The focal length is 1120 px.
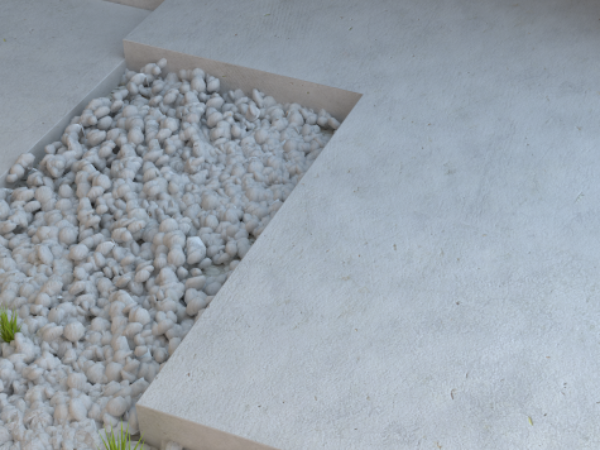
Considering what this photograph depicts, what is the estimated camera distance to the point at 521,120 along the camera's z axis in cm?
286

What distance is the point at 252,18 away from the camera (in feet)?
10.8

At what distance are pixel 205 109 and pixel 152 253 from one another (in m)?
0.56

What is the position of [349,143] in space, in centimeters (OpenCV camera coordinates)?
(12, -19, 278)

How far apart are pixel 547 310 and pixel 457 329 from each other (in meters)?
0.20

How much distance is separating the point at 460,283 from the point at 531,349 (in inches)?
9.3

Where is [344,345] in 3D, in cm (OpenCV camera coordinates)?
(9, 24, 221)

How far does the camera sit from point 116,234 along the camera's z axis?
2.59 metres

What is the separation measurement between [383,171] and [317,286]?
445 mm

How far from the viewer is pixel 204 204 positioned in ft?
8.92

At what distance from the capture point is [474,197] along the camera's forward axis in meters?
2.60

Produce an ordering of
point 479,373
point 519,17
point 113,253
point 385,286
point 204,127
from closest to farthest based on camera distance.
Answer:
point 479,373, point 385,286, point 113,253, point 204,127, point 519,17

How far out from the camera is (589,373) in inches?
84.4

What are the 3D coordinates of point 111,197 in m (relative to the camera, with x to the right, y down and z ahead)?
(-0.45, -0.06, 2.72)

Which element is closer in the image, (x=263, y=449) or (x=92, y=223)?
(x=263, y=449)

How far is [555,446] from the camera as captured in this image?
6.54 feet

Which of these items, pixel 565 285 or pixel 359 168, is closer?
pixel 565 285

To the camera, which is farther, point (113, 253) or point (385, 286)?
point (113, 253)

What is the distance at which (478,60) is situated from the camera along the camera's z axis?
10.2 feet

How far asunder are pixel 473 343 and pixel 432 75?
1.03 m

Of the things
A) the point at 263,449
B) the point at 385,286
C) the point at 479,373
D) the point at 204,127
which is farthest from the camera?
the point at 204,127

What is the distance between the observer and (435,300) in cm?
232

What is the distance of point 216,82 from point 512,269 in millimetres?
1077
